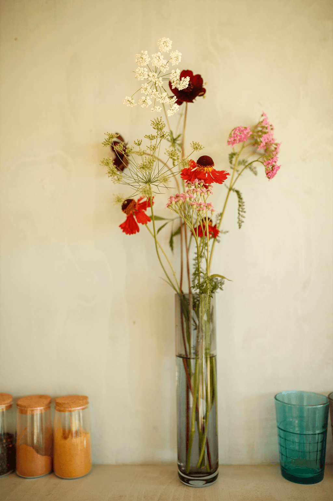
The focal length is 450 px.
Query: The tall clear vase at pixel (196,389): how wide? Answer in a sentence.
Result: The breadth of the tall clear vase at pixel (196,389) is about 48 millimeters.
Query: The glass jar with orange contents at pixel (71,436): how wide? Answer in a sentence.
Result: The breadth of the glass jar with orange contents at pixel (71,436) is about 47 millimeters.
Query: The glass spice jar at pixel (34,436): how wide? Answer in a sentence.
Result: The breadth of the glass spice jar at pixel (34,436) is about 44 millimeters.
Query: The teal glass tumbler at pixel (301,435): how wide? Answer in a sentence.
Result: The breadth of the teal glass tumbler at pixel (301,435) is about 61 millimeters.
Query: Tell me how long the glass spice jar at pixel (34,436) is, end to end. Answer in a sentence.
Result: Based on the photo, the length of the glass spice jar at pixel (34,436) is estimated at 107 millimeters.
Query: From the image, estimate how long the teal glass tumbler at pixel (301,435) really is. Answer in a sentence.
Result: At its longest, the teal glass tumbler at pixel (301,435) measures roughly 114 millimeters.
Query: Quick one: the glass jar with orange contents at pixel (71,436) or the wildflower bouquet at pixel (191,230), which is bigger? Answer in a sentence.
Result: Comparing the glass jar with orange contents at pixel (71,436) with the wildflower bouquet at pixel (191,230) by longest dimension, the larger is the wildflower bouquet.
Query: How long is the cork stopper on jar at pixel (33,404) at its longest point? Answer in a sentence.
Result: The true length of the cork stopper on jar at pixel (33,404), not its pixel size, is 44 millimeters.
